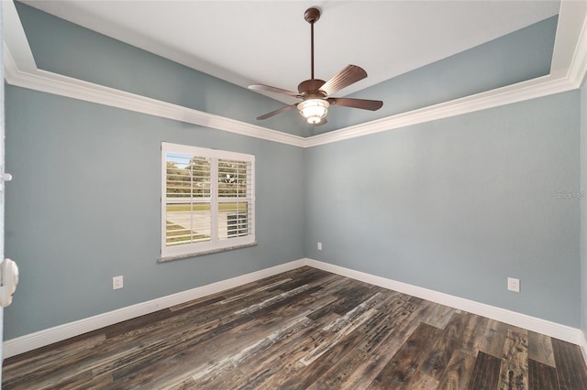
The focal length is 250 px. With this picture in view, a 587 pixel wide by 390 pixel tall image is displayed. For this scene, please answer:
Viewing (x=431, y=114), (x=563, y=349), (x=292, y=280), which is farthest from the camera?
(x=292, y=280)

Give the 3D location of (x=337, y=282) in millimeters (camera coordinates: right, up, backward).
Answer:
(661, -1302, -3771)

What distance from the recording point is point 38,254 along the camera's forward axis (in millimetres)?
2258

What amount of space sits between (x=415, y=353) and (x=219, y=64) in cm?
376

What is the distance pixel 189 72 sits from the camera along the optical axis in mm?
3240

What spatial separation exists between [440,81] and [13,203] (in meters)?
4.59

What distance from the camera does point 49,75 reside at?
2.24 m

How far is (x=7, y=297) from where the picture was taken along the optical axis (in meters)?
0.84

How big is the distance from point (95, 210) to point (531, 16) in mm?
4656

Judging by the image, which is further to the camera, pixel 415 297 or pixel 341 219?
pixel 341 219

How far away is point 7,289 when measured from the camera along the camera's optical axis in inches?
32.5

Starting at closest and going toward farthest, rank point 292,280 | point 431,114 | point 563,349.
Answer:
1. point 563,349
2. point 431,114
3. point 292,280

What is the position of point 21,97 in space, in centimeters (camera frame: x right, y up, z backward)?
(-234, 84, -219)

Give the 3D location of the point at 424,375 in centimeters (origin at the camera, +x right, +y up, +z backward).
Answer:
(99, -137, -192)

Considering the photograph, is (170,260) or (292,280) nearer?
(170,260)

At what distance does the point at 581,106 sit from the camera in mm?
2271

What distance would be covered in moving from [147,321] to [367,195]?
10.4 ft

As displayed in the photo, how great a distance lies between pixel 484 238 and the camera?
278 centimetres

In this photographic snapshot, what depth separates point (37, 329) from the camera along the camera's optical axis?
224 cm

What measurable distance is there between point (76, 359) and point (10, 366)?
454 millimetres

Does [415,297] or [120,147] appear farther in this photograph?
[415,297]

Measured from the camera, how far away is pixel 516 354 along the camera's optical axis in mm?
2141

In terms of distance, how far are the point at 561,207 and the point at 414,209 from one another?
1.33 m
